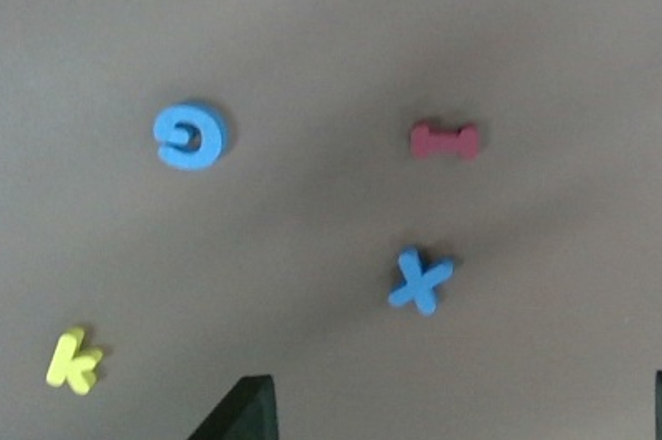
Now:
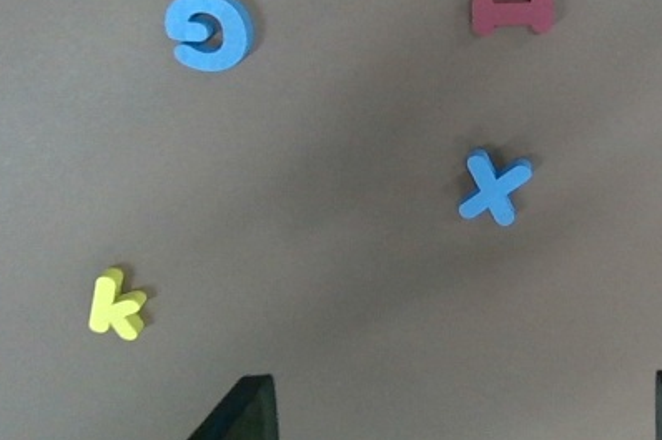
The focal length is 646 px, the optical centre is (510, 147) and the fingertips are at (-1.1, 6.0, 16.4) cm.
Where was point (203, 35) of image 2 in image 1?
[185, 139]
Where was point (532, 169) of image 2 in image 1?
[453, 268]
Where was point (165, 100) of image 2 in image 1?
[146, 191]
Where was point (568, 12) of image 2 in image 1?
[491, 144]
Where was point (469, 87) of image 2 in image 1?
[405, 197]
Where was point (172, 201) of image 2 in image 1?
[138, 272]
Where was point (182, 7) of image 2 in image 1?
[169, 116]
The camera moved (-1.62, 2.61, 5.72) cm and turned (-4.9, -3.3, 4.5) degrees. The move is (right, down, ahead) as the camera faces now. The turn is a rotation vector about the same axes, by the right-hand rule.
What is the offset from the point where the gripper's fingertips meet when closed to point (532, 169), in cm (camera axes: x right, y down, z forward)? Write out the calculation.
Match in image 1: (453, 268)
Lens distortion: small
Without the rotation = (453, 268) rotated by (4.9, 3.3, -4.5) degrees = (498, 214)
Disparity in y = 214 - 169 = 45 px
Pixels from centre = 214 - 147 = 67 px
Depth = (focal length × move down - pixels from centre × move ahead) / disparity = (646 × 2.61 - 67 × 5.72) / 45 = (1686.06 - 383.24) / 45 = 1302.82 / 45 = 29.0 cm
Right of the camera = (x - centre x) × depth / focal length = (532 - 510) × 29.0 / 646 = 1.0 cm
Down from the camera = (y - centre y) × depth / focal length = (169 - 147) × 29.0 / 646 = 1.0 cm
Offset = (right, down, depth) - fingertips = (1.0, 1.0, 29.0) - (-1.1, 6.0, 16.4) = (2.1, -5.0, 12.6) cm
Would the fingertips close on that exact spot? no
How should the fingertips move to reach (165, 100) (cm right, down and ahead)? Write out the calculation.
Match in image 1: (146, 191)
Lens distortion: small
Without the rotation = (146, 191) rotated by (4.9, 3.3, -4.5) degrees = (197, 161)
Disparity in y = 161 - 100 = 61 px
Pixels from centre = 161 - 147 = 14 px
Depth = (focal length × move down - pixels from centre × move ahead) / disparity = (646 × 2.61 - 14 × 5.72) / 61 = (1686.06 - 80.08) / 61 = 1605.98 / 61 = 26.3 cm
Right of the camera ≈ -14.2 cm
Down from the camera ≈ -1.9 cm
Offset = (right, down, depth) - fingertips = (-14.2, -1.9, 26.3) - (-1.1, 6.0, 16.4) = (-13.1, -7.9, 9.9) cm
Would the fingertips close on that exact spot? no
